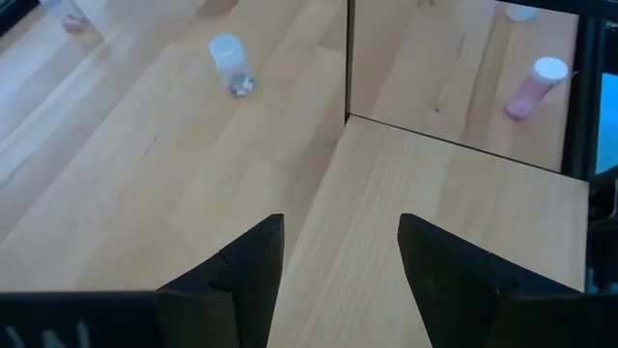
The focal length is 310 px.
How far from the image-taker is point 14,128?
1.197 feet

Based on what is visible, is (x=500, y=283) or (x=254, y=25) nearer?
(x=500, y=283)

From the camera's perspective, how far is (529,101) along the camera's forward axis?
30.3cm

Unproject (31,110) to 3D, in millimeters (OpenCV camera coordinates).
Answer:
(-340, -81, 375)

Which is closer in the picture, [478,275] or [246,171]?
[478,275]

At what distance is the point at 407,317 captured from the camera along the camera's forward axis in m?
0.212

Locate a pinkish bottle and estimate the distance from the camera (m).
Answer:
(533, 87), 0.290 m

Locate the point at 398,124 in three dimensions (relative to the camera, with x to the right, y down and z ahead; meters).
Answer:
(0.092, -0.057, 0.333)

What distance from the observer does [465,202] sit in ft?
0.800

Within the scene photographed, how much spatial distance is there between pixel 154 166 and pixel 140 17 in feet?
0.825

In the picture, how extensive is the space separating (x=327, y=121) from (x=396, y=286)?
0.614 feet

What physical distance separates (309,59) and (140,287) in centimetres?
30.4

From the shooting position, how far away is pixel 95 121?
0.362 m

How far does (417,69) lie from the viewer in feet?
1.194

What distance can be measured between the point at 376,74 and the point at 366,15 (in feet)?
0.337

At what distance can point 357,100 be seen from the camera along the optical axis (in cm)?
35.0

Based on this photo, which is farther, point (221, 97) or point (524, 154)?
point (221, 97)

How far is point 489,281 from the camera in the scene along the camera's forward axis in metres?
0.061
